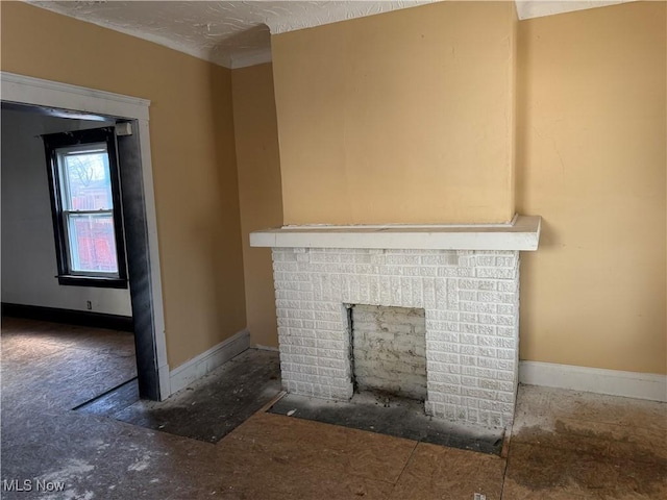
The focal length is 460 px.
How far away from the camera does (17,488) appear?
234 cm

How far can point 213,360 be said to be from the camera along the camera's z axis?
376 cm

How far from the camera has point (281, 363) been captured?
130 inches

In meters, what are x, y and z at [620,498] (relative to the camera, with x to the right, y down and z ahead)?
(1.30, 1.13, 2.10)

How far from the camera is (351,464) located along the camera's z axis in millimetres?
2445

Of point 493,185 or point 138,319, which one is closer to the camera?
point 493,185

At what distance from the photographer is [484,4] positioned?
255 cm

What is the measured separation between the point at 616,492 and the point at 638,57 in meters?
2.40

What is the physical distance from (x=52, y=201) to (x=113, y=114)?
2812mm

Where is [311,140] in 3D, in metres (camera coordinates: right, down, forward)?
(-0.15, -0.72, 3.04)

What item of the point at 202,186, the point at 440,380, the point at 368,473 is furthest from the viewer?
the point at 202,186

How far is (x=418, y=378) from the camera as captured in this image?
120 inches

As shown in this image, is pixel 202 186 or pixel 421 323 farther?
pixel 202 186

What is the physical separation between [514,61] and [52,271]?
5.20 m

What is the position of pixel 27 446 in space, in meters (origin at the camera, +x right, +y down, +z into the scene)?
(-1.81, 1.16, 2.73)

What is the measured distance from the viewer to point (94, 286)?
5.02m

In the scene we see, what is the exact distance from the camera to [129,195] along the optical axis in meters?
3.11

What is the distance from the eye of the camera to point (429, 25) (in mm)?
2668

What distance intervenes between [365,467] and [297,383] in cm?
97

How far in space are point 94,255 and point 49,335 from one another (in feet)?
3.12

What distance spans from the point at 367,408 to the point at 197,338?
1461mm

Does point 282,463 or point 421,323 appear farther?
point 421,323

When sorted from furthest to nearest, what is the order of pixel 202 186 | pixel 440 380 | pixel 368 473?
pixel 202 186
pixel 440 380
pixel 368 473
